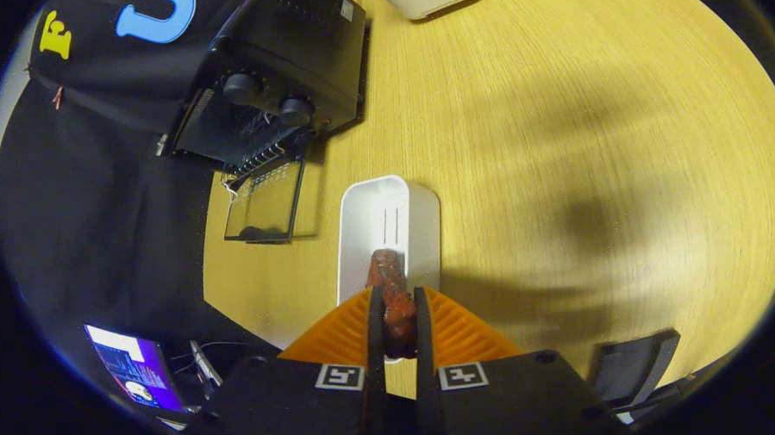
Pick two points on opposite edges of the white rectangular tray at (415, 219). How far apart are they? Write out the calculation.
Real span ≈ 8.1 cm
Edge pixels: (339, 239), (440, 239)
Span in pixels = 440 - 339 = 101 px
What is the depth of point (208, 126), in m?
0.441
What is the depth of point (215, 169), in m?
0.446
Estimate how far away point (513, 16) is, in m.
0.228
